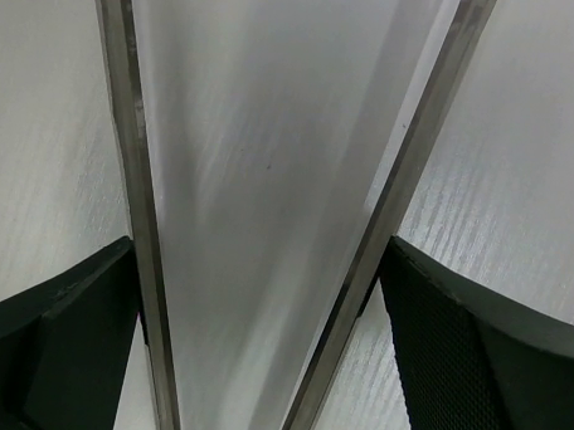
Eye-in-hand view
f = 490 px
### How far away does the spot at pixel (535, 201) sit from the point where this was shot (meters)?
0.151 m

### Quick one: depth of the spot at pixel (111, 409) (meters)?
0.121 m

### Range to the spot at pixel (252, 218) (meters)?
0.148 m

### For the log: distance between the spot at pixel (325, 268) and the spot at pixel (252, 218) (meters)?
0.027 m

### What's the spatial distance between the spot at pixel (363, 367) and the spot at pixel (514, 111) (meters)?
0.090 m

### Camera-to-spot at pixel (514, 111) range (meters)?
0.145 m

